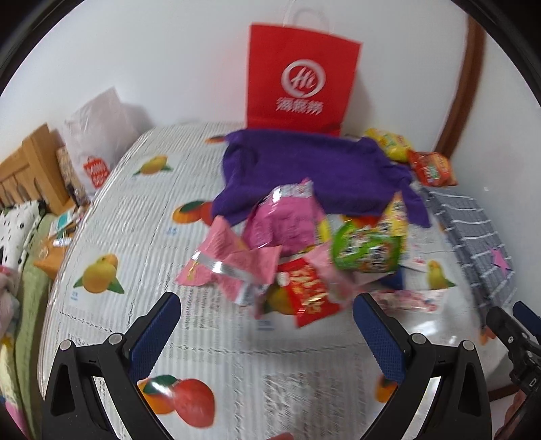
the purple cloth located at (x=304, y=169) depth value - 36.7 cm
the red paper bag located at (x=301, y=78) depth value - 32.5 cm
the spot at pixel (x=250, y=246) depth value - 23.0 cm
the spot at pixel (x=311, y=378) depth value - 16.4 cm
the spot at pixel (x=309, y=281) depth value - 21.2 cm
